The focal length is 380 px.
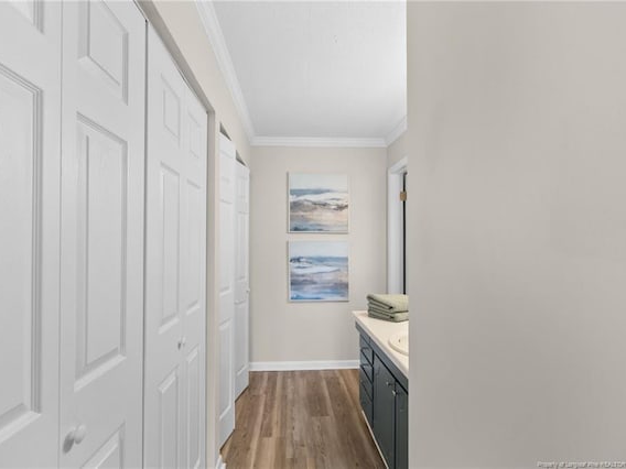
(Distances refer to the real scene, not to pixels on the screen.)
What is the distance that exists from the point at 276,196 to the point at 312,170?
0.50 metres

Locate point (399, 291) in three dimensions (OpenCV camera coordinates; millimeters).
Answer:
(931, 613, 4105)

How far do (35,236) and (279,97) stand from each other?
257 centimetres

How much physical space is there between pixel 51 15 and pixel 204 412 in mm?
1917

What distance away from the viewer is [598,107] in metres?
0.43

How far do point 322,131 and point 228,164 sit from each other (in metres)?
1.59

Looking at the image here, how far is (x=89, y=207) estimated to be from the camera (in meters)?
0.88

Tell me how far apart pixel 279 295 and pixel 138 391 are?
9.75 ft

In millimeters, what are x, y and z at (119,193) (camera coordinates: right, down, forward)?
(-538, -115, 1035)

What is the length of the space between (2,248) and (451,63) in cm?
91

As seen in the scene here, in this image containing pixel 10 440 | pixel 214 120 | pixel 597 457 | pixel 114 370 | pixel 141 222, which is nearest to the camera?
pixel 597 457

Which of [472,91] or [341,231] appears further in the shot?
[341,231]

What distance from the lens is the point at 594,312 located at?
1.45ft

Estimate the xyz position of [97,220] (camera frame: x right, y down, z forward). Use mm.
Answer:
(-532, -34, 918)

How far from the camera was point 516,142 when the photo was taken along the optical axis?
23.4 inches

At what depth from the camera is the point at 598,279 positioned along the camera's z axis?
1.43 feet

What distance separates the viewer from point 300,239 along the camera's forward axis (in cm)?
412

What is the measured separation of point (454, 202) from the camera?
81 cm

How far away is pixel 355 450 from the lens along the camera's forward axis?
248 cm

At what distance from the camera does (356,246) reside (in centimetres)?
418

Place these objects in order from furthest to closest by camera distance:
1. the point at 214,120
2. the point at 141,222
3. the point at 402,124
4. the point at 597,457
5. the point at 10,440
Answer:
the point at 402,124, the point at 214,120, the point at 141,222, the point at 10,440, the point at 597,457

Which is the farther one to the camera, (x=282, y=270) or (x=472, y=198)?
(x=282, y=270)
